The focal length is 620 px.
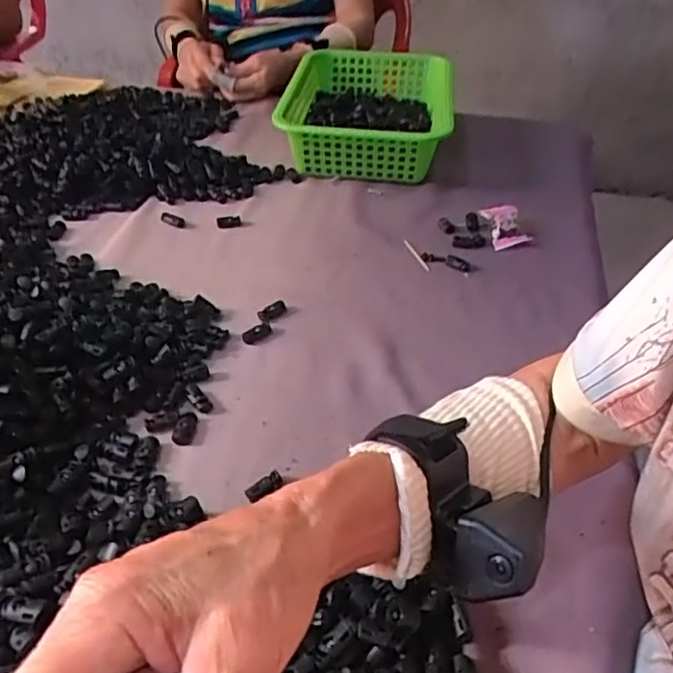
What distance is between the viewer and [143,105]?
94.6 cm

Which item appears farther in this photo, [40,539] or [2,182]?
[2,182]

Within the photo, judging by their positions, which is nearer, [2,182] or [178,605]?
[178,605]

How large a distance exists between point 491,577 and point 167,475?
0.28 m

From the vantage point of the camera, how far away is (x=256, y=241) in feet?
2.36

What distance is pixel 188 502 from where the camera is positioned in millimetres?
419

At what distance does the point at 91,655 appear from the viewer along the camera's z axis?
165 millimetres

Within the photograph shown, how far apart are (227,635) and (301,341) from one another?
0.41m

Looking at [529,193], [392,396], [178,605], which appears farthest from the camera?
[529,193]

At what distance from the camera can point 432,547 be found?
10.59 inches

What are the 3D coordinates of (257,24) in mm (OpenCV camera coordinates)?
(-151, -593, 1179)

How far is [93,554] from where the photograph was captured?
37.3 centimetres

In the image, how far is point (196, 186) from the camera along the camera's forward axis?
0.77m

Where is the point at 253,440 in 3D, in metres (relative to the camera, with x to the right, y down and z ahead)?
(-0.066, 0.082, 0.490)

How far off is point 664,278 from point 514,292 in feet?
1.16

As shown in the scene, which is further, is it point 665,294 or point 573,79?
point 573,79

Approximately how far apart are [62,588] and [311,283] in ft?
1.23

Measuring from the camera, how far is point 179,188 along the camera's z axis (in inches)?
29.93

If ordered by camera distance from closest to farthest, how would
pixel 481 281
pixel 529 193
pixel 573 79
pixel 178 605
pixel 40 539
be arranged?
pixel 178 605
pixel 40 539
pixel 481 281
pixel 529 193
pixel 573 79

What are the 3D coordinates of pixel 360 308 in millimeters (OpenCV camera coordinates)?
(23, -27, 601)

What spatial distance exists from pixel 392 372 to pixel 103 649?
392mm

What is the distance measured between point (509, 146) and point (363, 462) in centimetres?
71.8

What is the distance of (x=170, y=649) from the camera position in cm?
17.6
